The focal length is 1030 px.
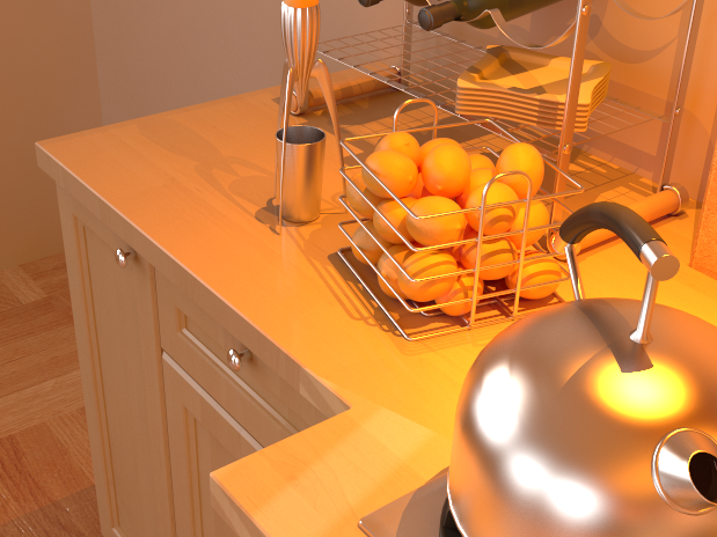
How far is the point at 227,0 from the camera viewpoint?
2.11 meters

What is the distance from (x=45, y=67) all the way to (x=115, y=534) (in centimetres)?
140

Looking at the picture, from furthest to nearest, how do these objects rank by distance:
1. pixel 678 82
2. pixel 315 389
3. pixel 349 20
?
1. pixel 349 20
2. pixel 678 82
3. pixel 315 389

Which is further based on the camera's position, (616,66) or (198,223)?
(616,66)

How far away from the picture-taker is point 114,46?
262 cm

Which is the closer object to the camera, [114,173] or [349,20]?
[114,173]

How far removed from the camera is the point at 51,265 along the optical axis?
2.86 m

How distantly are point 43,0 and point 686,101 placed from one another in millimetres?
1828

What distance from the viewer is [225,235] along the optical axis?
1207mm

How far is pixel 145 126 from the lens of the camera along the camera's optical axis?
1.48m

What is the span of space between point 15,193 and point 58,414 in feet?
2.46

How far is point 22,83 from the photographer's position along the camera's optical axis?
2640 mm

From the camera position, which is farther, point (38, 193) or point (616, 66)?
point (38, 193)

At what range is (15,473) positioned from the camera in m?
2.12

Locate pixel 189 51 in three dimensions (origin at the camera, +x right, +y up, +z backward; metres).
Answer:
(-0.38, 0.49, -2.30)

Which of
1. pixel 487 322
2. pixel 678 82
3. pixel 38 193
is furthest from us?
pixel 38 193

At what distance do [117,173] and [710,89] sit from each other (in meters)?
0.76

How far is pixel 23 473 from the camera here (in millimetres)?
2123

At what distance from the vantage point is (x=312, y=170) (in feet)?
3.94

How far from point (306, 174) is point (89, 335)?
536mm

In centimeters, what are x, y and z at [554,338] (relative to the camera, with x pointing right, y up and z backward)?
(13, -5, -71)

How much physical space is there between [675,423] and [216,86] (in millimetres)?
1758

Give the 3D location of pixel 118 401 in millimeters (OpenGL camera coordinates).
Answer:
(-363, -201, -1555)
